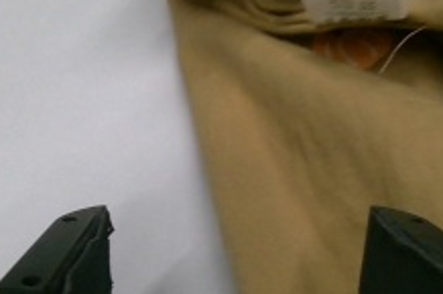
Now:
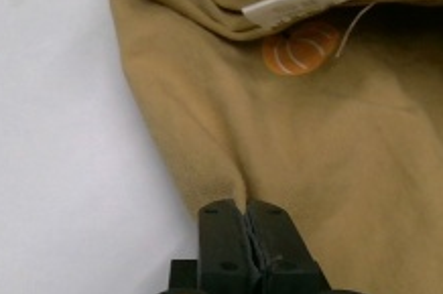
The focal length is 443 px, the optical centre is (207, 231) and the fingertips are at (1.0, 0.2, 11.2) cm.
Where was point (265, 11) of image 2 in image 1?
out of view
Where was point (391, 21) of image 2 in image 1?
[441, 47]
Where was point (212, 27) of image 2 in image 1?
[257, 24]
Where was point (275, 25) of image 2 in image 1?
[323, 22]
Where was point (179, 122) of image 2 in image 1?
[220, 104]
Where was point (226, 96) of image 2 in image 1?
[271, 79]
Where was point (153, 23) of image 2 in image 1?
[200, 23]
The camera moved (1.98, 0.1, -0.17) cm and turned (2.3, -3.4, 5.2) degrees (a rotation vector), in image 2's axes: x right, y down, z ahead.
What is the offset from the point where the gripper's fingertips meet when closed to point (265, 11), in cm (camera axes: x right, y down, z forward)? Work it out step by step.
Match in image 1: out of view, so can't triangulate
Depth by eye ≈ 14.4 cm
Right of the camera = (x - centre x) * depth / focal length = (265 - 207) * 14.4 / 443 = 1.9 cm
Down from the camera = (y - centre y) * depth / focal length = (11 - 231) * 14.4 / 443 = -7.2 cm
From the fingertips = (right, down, depth) - fingertips = (1.9, -7.2, 14.4) - (1.0, 0.2, 11.2) = (0.9, -7.4, 3.2) cm
Is that point where the fingertips would close? no
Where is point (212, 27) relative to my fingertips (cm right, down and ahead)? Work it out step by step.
Match in image 1: (257, 24)
Lens distortion: small
Corrected for the turn = (257, 24) rotated by (-2.3, 3.4, -5.2) degrees = (265, 39)
Disparity in x = 265 - 212 = 53 px
Pixels from centre = 265 - 207 = 58 px
Depth = (focal length * move right - pixels from centre * move ahead) / disparity = (443 * 1.98 - 58 * (-0.17)) / 53 = (877.14 - (-9.86)) / 53 = 887 / 53 = 16.7 cm
Right of the camera = (x - centre x) * depth / focal length = (212 - 207) * 16.7 / 443 = 0.2 cm
Down from the camera = (y - centre y) * depth / focal length = (27 - 231) * 16.7 / 443 = -7.7 cm
From the fingertips = (right, down, depth) - fingertips = (0.2, -7.7, 16.7) - (1.0, 0.2, 11.2) = (-0.8, -7.9, 5.5) cm
Is that point where the fingertips would close? no
